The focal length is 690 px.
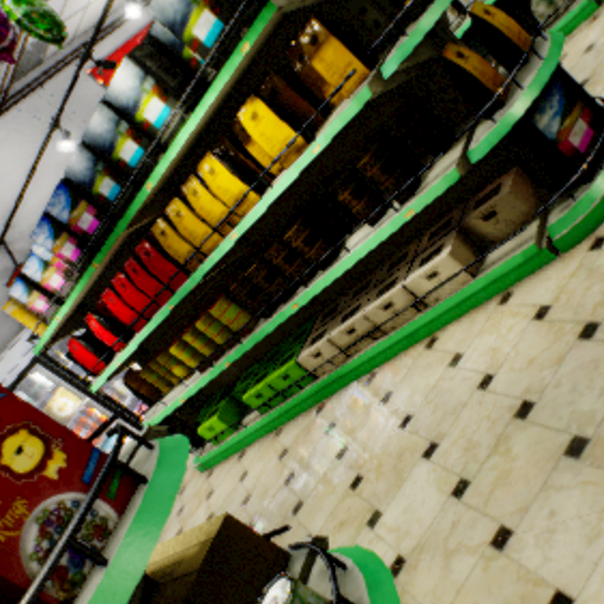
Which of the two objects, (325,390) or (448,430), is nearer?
(448,430)

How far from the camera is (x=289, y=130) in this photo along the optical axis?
3.77 m

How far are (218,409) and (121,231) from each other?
215 cm

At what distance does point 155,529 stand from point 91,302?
5433mm

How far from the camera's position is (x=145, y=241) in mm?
4898

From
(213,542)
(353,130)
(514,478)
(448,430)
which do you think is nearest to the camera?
(213,542)

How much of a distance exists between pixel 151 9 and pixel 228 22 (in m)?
0.43

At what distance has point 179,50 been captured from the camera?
397 cm

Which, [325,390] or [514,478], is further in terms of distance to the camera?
[325,390]

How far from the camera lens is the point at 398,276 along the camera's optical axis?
4.36 meters

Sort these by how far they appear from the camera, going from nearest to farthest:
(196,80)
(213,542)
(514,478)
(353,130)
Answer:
1. (213,542)
2. (514,478)
3. (196,80)
4. (353,130)

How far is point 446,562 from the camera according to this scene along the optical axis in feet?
8.87

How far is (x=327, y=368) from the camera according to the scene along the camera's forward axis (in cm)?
499

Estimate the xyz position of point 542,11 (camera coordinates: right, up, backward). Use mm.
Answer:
(2208, 2631, -6152)

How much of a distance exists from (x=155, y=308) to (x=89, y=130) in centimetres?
150

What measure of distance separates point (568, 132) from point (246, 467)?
367cm

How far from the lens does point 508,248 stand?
3.79m

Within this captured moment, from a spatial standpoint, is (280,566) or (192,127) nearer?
(280,566)

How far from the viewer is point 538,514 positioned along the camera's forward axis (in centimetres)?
243

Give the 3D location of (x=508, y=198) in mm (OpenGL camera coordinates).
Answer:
(1155, 568, -3746)

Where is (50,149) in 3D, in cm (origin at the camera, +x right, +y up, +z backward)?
(-395, 242, -1133)

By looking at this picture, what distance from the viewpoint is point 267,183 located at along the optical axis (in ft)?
13.1

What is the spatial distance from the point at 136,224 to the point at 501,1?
4229 mm
